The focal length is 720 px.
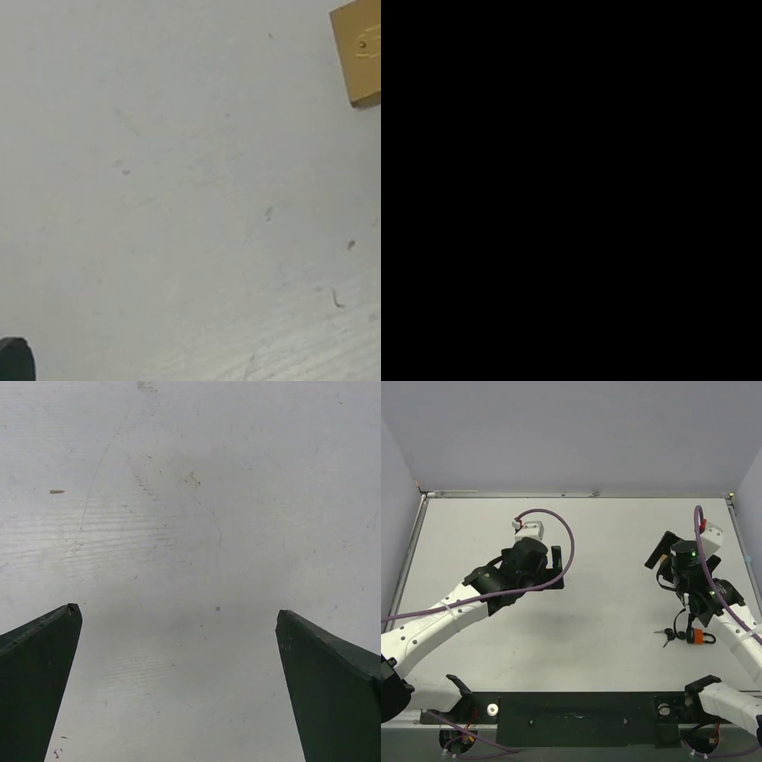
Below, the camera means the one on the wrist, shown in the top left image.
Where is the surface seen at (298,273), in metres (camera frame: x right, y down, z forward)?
(0.054, 0.042, 0.352)

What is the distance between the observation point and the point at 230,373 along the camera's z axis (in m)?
0.35

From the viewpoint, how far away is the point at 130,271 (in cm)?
38.8

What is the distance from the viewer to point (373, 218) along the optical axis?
0.34 metres

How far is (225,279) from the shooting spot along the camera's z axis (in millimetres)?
366

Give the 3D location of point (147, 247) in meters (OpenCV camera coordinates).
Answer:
(-0.022, 0.031, 0.388)

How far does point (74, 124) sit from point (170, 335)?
0.14 m

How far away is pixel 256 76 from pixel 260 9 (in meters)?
0.04

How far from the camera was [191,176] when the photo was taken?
0.39 metres

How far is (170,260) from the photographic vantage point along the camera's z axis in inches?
14.98

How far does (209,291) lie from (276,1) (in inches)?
6.33

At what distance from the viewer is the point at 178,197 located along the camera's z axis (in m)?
0.39

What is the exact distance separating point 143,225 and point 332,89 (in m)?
0.12

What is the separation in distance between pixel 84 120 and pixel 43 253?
8.0 centimetres

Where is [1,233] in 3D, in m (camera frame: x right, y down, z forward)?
(-0.108, 0.026, 0.426)

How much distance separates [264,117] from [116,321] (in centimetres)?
13.5

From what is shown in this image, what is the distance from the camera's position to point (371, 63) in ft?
1.14

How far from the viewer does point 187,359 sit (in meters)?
0.36
